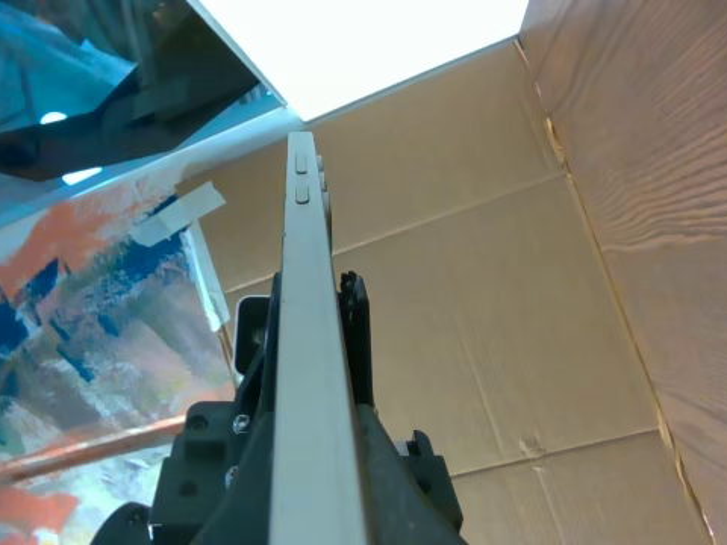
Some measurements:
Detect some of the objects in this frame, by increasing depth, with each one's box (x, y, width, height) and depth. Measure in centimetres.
brown cardboard sheet: [454, 431, 256, 114]; 68.9 cm
brown cardboard sheet: [335, 179, 321, 295]; 74.2 cm
brown cardboard sheet: [179, 41, 380, 250]; 75.9 cm

